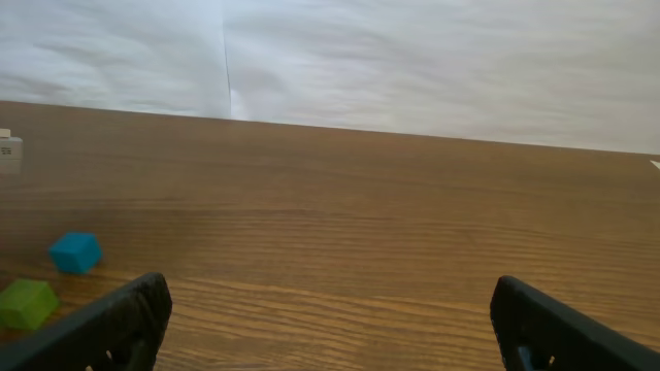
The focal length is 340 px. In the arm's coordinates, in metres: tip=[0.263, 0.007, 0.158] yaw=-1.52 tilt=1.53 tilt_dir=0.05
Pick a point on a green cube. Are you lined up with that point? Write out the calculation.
Green cube: pixel (28, 299)
Going straight down, the gripper lands: below the picture
Gap right in the picture ≈ -0.225 m
Gap up in the picture ≈ 0.104 m
Picture right, in the arm's axes = (cos(yaw), sin(yaw)) = (cos(-1.52), sin(-1.52)) = (0.051, -0.999)
Picture up, in the arm's axes = (-sin(yaw), cos(yaw)) = (0.999, 0.051)
Move = gap right × picture right + gap up × picture up = -0.225 × (0.051, -0.999) + 0.104 × (0.999, 0.051) = (0.092, 0.230) m
Target = tip + move = (0.263, 0.007) + (0.092, 0.230) = (0.355, 0.237) m
Distance to move = √(0.092² + 0.230²) = 0.248 m
Lined up (within 0.02 m)? 0.248 ≥ 0.02, so no
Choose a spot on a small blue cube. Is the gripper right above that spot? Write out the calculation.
Small blue cube: pixel (76, 254)
Going straight down, the gripper lands: below the picture
Gap right in the picture ≈ -0.225 m
Gap up in the picture ≈ 0.159 m
Picture right, in the arm's axes = (cos(yaw), sin(yaw)) = (cos(-1.52), sin(-1.52)) = (0.051, -0.999)
Picture up, in the arm's axes = (-sin(yaw), cos(yaw)) = (0.999, 0.051)
Move = gap right × picture right + gap up × picture up = -0.225 × (0.051, -0.999) + 0.159 × (0.999, 0.051) = (0.147, 0.233) m
Target = tip + move = (0.263, 0.007) + (0.147, 0.233) = (0.410, 0.240) m
Distance to move = √(0.147² + 0.233²) = 0.275 m
Lined up (within 0.02 m)? 0.275 ≥ 0.02, so no
